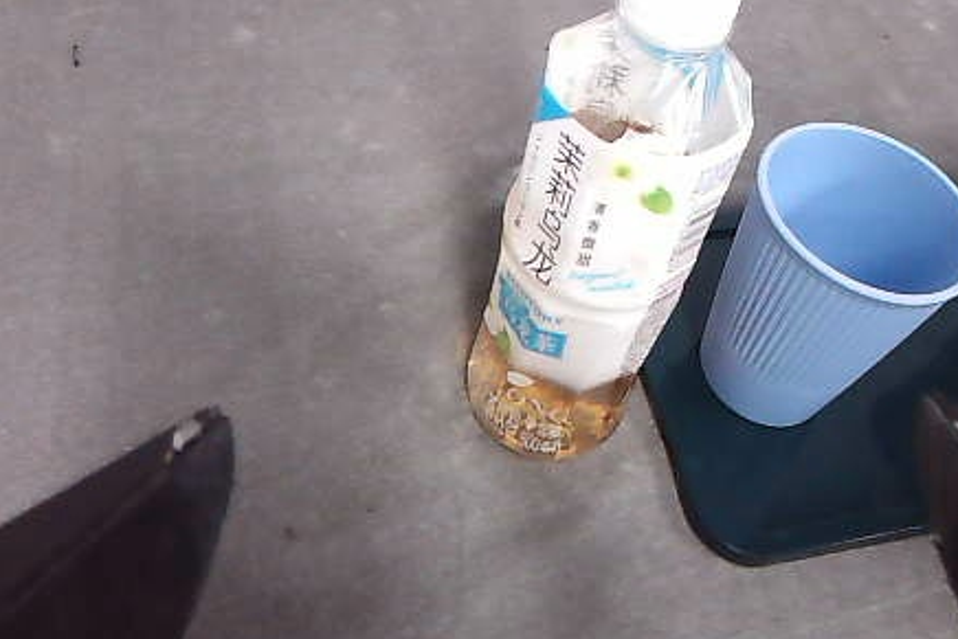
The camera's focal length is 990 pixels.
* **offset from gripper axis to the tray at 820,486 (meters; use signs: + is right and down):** 0.09, 0.17
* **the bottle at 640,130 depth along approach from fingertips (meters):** 0.15
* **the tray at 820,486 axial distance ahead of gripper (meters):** 0.22
